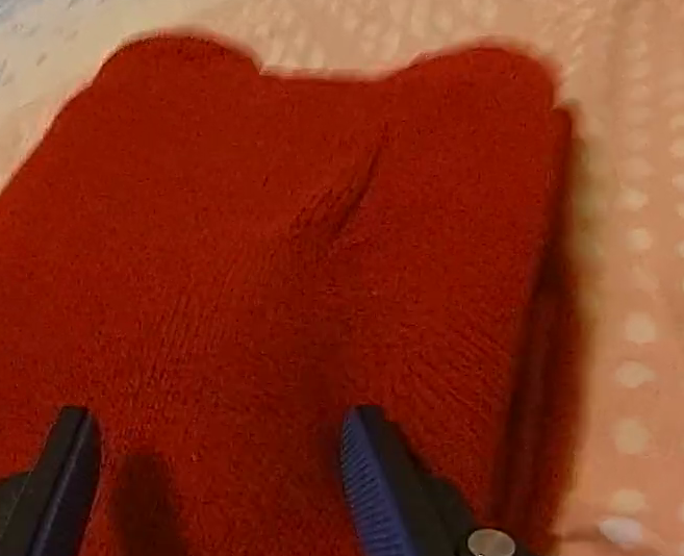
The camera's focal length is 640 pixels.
Operator: 15 inches: is the spot at (571, 68) farther than that from the camera?
Robot: No
Operator: Estimate the distance from the camera to the spot at (6, 91). Report lengths in inches. Round it. Just the number.
Robot: 17
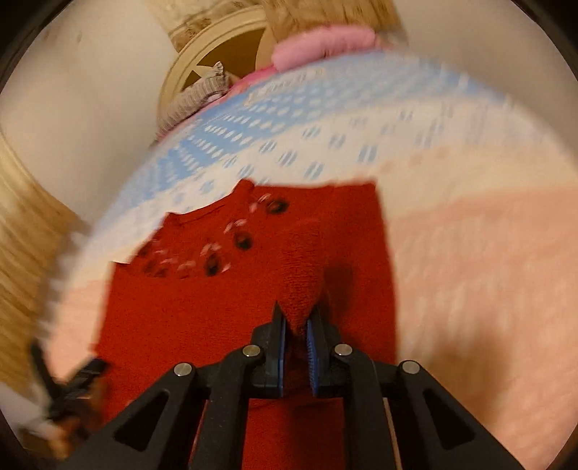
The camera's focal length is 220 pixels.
Operator: 4 inches: is the spot at (384, 177) farther than that from the camera?
Robot: Yes
Operator: Estimate the distance from the camera to the spot at (339, 192). Report lengths in inches. Round it. Just the number.
Robot: 8
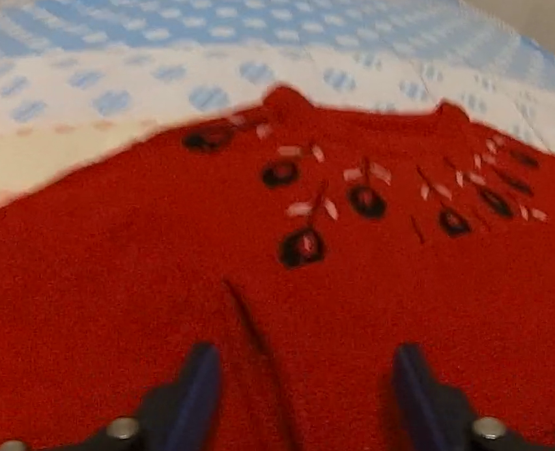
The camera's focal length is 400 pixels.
Operator: 3.6 inches: is the spot at (372, 301) farther than that from the camera?
Robot: Yes
Operator: Estimate the distance from the camera to the spot at (241, 124). Report lengths in inches. Round it. Just the number.
Robot: 10
